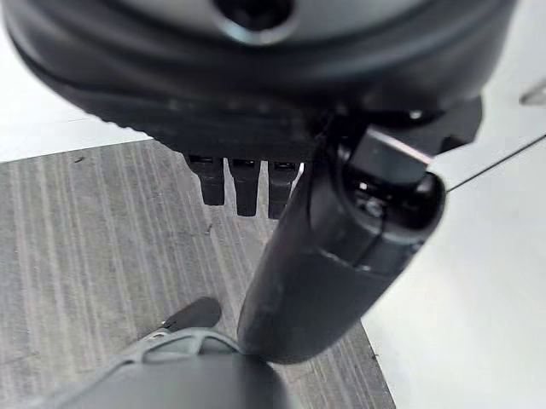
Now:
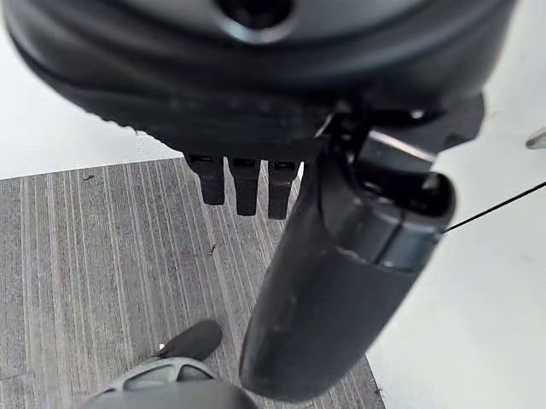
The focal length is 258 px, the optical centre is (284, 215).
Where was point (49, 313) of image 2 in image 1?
[49, 296]
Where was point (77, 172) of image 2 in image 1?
[67, 154]
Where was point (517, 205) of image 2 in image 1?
[511, 164]
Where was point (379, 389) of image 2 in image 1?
[375, 355]
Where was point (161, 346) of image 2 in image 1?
[163, 323]
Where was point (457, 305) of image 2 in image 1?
[452, 269]
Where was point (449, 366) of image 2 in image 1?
[444, 329]
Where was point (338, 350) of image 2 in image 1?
on the gripper
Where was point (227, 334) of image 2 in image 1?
[227, 310]
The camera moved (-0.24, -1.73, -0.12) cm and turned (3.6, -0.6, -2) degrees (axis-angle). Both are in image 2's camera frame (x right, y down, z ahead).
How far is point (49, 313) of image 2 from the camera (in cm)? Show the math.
In image 1: (49, 296)
Lens distortion: small
With the camera's turn undone = (49, 296) rotated by (-3.6, 0.6, 2) degrees = (46, 305)
Parallax in y = 305 - 313 = -8 px, too small to triangulate
Depth ≈ 50.3 cm
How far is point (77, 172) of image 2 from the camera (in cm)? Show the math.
In image 1: (67, 154)
Lens distortion: small
With the camera's turn undone = (67, 154) rotated by (-3.6, 0.6, 2) degrees = (76, 164)
Parallax in y = 164 - 172 = -8 px, too small to triangulate
Depth ≈ 62.6 cm
